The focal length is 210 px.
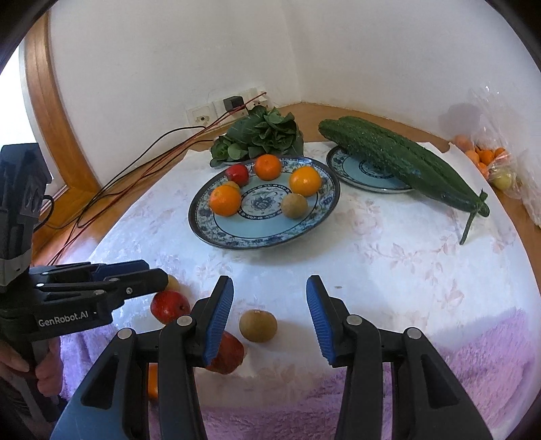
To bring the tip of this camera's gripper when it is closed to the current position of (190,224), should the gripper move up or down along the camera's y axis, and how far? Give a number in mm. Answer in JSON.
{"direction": "up", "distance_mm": 39}

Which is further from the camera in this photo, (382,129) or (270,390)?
(382,129)

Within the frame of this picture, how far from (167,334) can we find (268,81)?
745mm

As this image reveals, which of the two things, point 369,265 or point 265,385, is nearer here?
point 265,385

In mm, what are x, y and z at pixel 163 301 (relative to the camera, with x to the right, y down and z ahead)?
(-85, 58, 140)

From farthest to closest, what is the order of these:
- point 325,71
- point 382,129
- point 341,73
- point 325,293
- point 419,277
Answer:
1. point 325,71
2. point 341,73
3. point 382,129
4. point 419,277
5. point 325,293

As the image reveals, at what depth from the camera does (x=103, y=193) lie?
454 millimetres

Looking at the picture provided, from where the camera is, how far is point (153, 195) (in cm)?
33.2

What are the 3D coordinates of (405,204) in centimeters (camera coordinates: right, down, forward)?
(15.1, -2.5, 19.9)

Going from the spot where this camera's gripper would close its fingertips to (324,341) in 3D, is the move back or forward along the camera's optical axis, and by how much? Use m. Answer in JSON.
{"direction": "back", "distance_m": 0.052}

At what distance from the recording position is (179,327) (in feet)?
0.23

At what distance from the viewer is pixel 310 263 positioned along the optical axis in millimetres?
173

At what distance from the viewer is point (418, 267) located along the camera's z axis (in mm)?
143

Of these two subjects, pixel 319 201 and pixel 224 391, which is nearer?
pixel 224 391

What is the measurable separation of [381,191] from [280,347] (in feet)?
0.64

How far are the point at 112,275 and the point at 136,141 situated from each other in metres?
0.50

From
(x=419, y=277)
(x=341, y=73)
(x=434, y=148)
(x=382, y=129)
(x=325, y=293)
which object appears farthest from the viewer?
(x=341, y=73)

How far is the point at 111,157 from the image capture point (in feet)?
1.46

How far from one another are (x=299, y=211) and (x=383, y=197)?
10.5cm

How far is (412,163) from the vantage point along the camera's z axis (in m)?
0.17

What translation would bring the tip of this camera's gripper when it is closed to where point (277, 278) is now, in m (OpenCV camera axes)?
(0.004, 0.005, 0.040)

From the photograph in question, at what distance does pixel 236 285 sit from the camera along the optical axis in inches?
6.74

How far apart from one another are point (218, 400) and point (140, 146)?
62.5 cm

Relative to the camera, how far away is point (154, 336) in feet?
0.22

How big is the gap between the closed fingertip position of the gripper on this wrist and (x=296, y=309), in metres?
0.03

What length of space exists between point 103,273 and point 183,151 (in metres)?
0.42

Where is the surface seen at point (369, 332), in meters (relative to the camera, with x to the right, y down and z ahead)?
(0.039, 0.041, 0.068)
